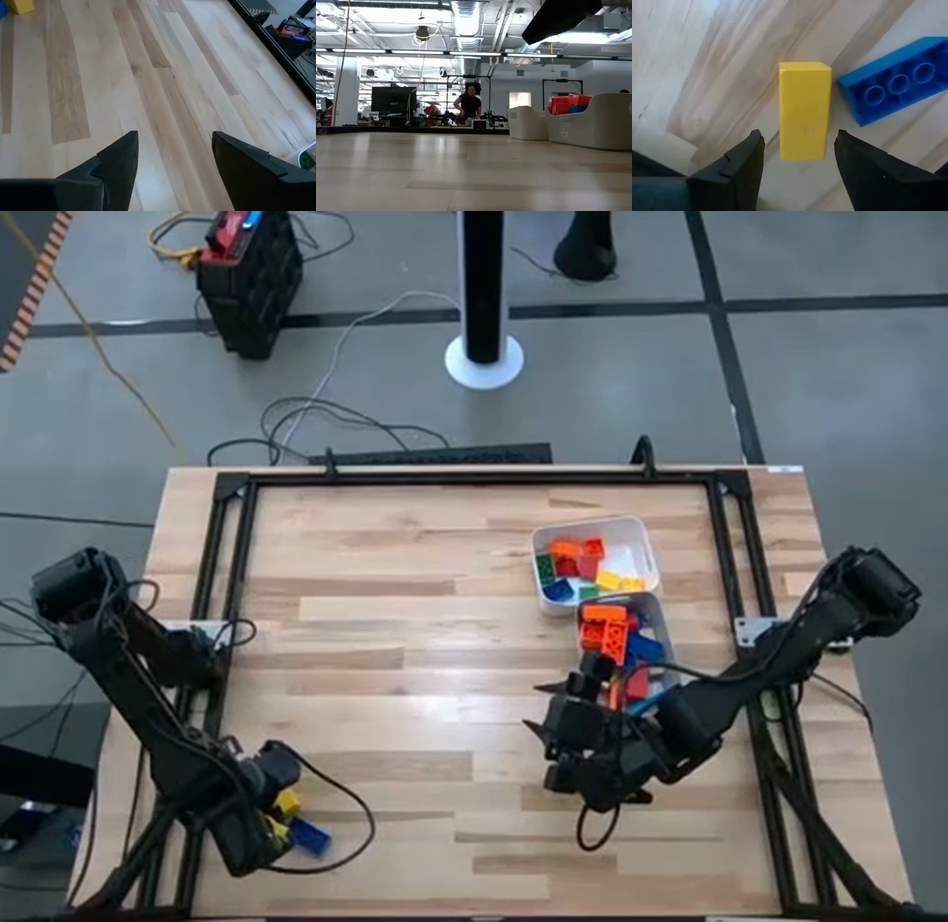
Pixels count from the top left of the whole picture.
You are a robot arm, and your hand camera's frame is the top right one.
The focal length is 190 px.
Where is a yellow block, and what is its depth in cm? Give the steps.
Pixel: (804, 110)
Edge pixels: (779, 111), (829, 111)
Size in the image = 829 − 779 = 50 px
Actual size ≈ 3.0 cm
Depth = focal length × actual size / size in the image = 190 × 3.0 / 50 = 11.4 cm
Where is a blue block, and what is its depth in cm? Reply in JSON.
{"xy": [896, 82], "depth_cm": 11.3}
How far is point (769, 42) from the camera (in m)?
0.123
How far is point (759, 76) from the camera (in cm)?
13.2
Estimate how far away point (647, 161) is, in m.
0.152
